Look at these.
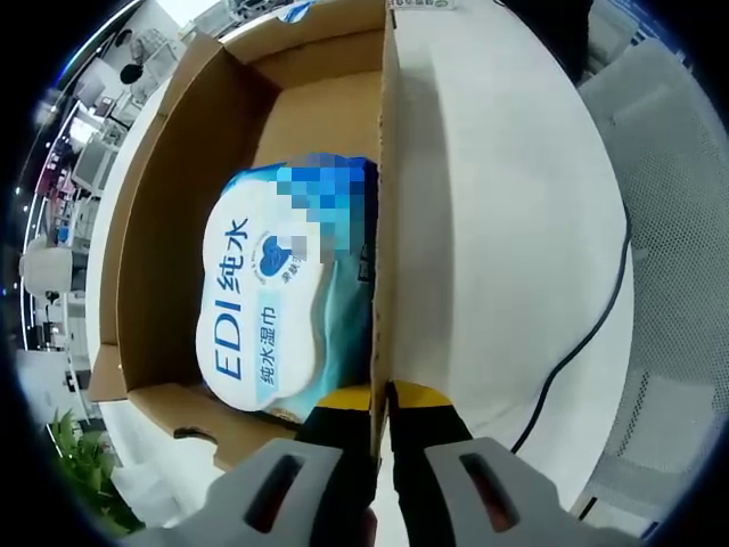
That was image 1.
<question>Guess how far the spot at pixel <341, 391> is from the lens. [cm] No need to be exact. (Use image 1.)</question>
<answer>9cm</answer>
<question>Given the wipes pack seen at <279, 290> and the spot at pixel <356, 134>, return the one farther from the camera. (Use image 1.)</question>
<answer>the spot at pixel <356, 134></answer>
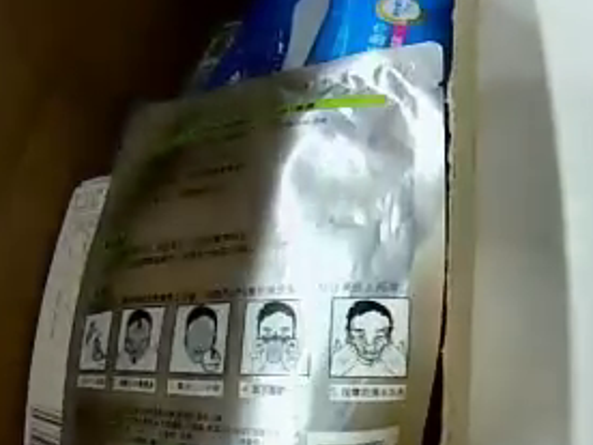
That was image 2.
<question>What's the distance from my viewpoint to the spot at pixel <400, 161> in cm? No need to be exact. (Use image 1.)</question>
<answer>15cm</answer>
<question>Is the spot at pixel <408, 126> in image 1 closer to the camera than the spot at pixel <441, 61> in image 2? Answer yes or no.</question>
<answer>no</answer>
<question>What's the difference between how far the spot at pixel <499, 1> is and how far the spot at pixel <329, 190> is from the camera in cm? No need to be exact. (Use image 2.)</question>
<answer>10cm</answer>
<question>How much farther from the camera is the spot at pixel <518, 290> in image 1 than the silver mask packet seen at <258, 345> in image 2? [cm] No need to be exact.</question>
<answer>3cm</answer>
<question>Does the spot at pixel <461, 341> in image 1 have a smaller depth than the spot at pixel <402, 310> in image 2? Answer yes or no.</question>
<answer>no</answer>
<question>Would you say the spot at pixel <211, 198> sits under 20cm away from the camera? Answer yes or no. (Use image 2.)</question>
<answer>yes</answer>
